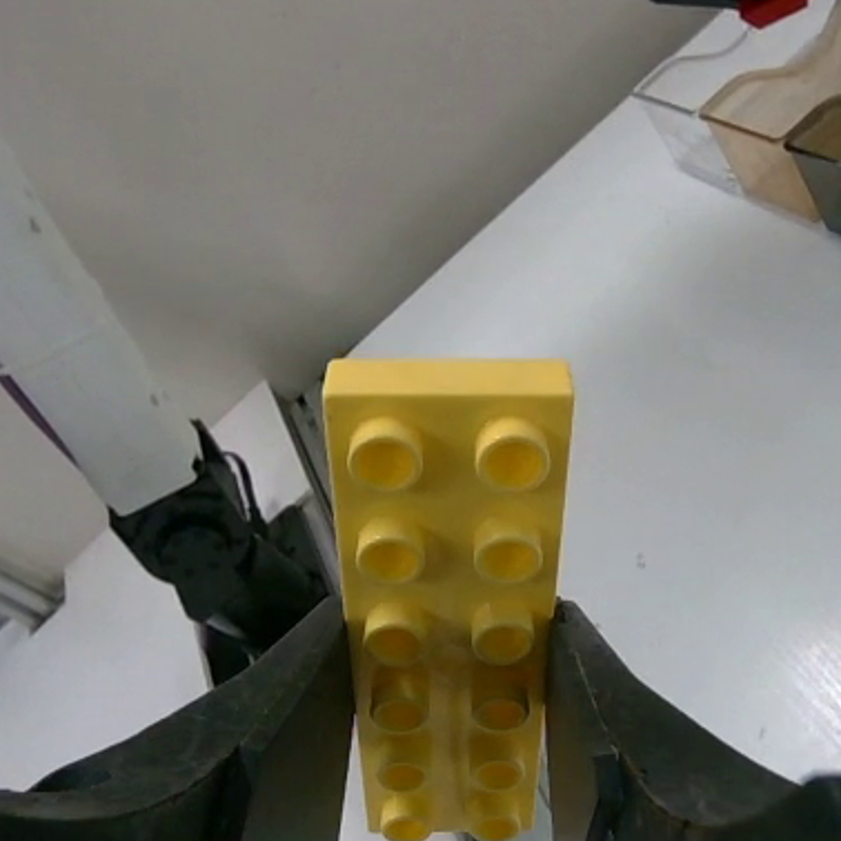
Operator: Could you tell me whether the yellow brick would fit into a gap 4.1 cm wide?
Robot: yes
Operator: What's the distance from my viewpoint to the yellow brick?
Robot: 11.3 cm
